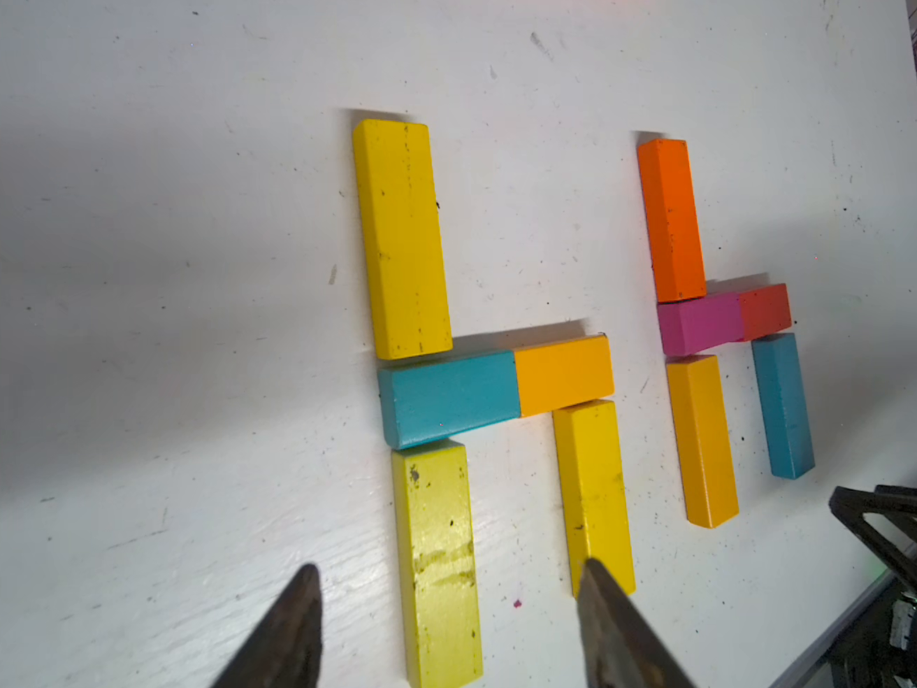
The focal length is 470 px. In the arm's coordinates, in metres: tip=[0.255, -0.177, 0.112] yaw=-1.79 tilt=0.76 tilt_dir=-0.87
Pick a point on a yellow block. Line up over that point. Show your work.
Yellow block: at (400, 211)
Where the gripper would land: (317, 482)
Gap right in the image ≈ 0.027 m
Gap up in the image ≈ 0.099 m
Image right, in the arm's axes = (cos(yaw), sin(yaw)) = (cos(-1.79), sin(-1.79)) = (-0.217, -0.976)
Image up, in the arm's axes = (-sin(yaw), cos(yaw)) = (0.976, -0.217)
Move = gap right × image right + gap up × image up = 0.027 × (-0.217, -0.976) + 0.099 × (0.976, -0.217) = (0.091, -0.048) m
New position = tip + move = (0.255, -0.177) + (0.091, -0.048) = (0.346, -0.225) m
Distance to move = √(0.091² + (-0.048)²) = 0.103 m
Lined up before moving (within 0.02 m)? 0.103 ≥ 0.02, so no
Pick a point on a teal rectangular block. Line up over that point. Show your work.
Teal rectangular block: at (442, 398)
Where the gripper would land: (317, 482)
Gap right in the image ≈ 0.046 m
Gap up in the image ≈ 0.029 m
Image right, in the arm's axes = (cos(yaw), sin(yaw)) = (cos(-1.79), sin(-1.79)) = (-0.217, -0.976)
Image up, in the arm's axes = (-sin(yaw), cos(yaw)) = (0.976, -0.217)
Move = gap right × image right + gap up × image up = 0.046 × (-0.217, -0.976) + 0.029 × (0.976, -0.217) = (0.018, -0.051) m
New position = tip + move = (0.255, -0.177) + (0.018, -0.051) = (0.273, -0.228) m
Distance to move = √(0.018² + (-0.051)²) = 0.054 m
Lined up before moving (within 0.02 m)? 0.054 ≥ 0.02, so no
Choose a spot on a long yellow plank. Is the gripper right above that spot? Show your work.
Long yellow plank: at (586, 424)
Where the gripper would land: (317, 482)
Gap right in the image ≈ 0.126 m
Gap up in the image ≈ 0.015 m
Image right, in the arm's axes = (cos(yaw), sin(yaw)) = (cos(-1.79), sin(-1.79)) = (-0.217, -0.976)
Image up, in the arm's axes = (-sin(yaw), cos(yaw)) = (0.976, -0.217)
Move = gap right × image right + gap up × image up = 0.126 × (-0.217, -0.976) + 0.015 × (0.976, -0.217) = (-0.013, -0.126) m
New position = tip + move = (0.255, -0.177) + (-0.013, -0.126) = (0.242, -0.303) m
Distance to move = √((-0.013)² + (-0.126)²) = 0.127 m
Lined up (within 0.02 m)? 0.127 ≥ 0.02, so no
